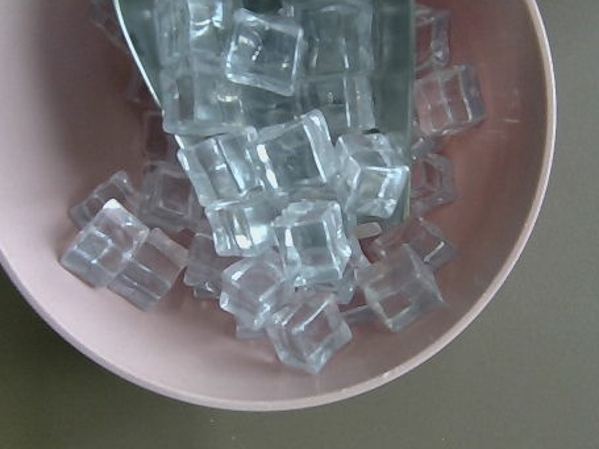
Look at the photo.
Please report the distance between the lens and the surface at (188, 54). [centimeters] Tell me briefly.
Looks like 21.2 centimetres.
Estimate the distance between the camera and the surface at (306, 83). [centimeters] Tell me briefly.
I'd say 21.5 centimetres.
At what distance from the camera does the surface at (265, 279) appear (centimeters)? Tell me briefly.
It's roughly 22.4 centimetres from the lens.
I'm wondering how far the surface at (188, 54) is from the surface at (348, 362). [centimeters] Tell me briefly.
About 12.6 centimetres.
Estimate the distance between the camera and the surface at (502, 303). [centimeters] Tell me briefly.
Approximately 30.9 centimetres.
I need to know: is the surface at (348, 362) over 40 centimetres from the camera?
No
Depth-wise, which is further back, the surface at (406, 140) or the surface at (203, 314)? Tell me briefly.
The surface at (203, 314) is deeper.
